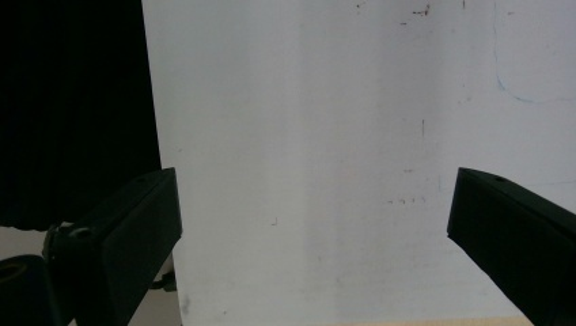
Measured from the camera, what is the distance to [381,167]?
0.866 feet

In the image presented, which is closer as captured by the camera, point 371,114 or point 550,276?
point 550,276

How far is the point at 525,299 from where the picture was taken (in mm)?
72

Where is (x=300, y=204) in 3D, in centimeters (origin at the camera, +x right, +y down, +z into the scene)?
(1.2, 3.8, 27.2)

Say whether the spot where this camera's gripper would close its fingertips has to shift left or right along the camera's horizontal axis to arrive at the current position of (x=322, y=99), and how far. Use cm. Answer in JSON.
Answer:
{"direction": "right", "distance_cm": 2.2}

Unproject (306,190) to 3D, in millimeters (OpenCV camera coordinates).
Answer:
(17, 26, 270)

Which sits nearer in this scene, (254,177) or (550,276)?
(550,276)

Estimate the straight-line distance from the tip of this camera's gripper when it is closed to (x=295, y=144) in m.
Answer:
0.15

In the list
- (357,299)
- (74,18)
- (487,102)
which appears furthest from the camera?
(74,18)

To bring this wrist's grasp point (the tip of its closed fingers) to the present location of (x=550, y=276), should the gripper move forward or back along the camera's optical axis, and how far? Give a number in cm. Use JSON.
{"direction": "back", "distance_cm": 4.8}

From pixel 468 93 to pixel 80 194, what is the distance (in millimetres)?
458

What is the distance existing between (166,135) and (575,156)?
0.36m

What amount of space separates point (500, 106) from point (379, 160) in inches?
4.43

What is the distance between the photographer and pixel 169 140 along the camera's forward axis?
0.891ft

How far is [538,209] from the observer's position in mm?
69

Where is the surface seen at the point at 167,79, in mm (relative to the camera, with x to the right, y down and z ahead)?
(-108, -75, 266)

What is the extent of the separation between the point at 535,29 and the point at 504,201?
0.26m

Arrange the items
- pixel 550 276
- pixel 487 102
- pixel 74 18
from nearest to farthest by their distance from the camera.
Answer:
1. pixel 550 276
2. pixel 487 102
3. pixel 74 18

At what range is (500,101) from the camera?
9.94 inches

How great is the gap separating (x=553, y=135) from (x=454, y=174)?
3.49 inches

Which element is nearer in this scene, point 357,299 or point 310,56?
point 310,56

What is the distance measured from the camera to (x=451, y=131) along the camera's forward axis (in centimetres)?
25.7

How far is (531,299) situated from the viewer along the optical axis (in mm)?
70

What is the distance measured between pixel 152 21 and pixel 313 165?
19.1 cm

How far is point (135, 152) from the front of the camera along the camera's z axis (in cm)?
37.8

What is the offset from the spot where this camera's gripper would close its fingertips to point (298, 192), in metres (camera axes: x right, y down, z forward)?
(0.001, 0.021, 0.158)

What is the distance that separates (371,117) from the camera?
0.852ft
